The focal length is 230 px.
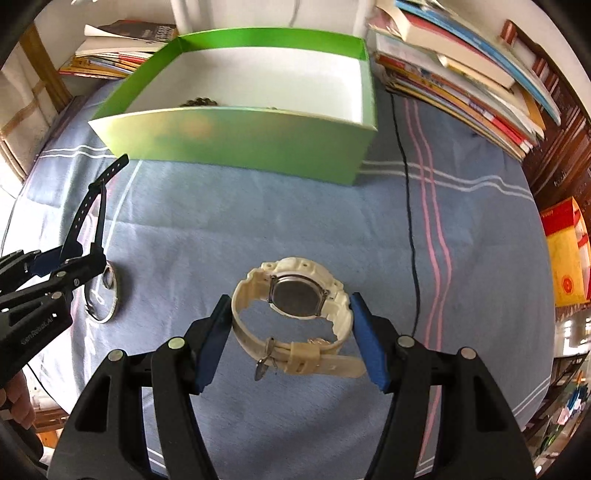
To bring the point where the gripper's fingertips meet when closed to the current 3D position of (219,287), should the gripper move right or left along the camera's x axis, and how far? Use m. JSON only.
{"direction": "left", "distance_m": 0.057}

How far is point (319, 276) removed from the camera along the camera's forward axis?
0.398 ft

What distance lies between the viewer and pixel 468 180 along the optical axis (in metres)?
0.21

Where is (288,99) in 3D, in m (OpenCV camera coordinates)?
(-0.005, -0.170, 0.239)

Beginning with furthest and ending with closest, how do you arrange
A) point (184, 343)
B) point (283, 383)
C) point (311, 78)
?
point (311, 78) → point (283, 383) → point (184, 343)

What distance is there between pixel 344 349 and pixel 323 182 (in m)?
0.14

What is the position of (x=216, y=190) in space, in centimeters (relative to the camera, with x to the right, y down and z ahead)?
(-6.9, -4.5, 19.5)

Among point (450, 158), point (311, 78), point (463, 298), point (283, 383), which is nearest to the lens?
point (283, 383)

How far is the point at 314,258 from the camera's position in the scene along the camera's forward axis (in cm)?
17.7

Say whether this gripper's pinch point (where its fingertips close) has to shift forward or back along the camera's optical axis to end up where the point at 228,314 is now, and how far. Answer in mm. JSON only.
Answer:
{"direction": "back", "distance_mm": 27}

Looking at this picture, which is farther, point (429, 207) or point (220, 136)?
point (429, 207)

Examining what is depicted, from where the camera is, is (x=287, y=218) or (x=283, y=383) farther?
(x=287, y=218)

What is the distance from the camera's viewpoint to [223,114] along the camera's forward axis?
0.14 m

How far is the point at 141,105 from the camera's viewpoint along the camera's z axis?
8.17 inches

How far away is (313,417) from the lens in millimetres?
132

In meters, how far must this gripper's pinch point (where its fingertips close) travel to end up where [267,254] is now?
0.06

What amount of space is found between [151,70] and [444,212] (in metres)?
0.40

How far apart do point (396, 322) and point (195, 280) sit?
163mm

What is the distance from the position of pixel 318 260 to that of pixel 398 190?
107 mm

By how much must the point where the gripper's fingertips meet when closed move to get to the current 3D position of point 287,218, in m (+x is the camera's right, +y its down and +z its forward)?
(-0.005, -0.054, 0.058)

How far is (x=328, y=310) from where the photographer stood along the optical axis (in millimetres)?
124

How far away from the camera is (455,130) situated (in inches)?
8.96

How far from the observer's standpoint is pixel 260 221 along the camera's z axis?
18.6 cm

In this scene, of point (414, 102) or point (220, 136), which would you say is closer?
point (220, 136)

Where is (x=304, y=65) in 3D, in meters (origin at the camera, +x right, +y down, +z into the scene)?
(0.017, -0.247, 0.252)

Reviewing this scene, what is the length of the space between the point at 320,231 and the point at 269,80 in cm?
22.9

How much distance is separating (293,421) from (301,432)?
1.2 cm
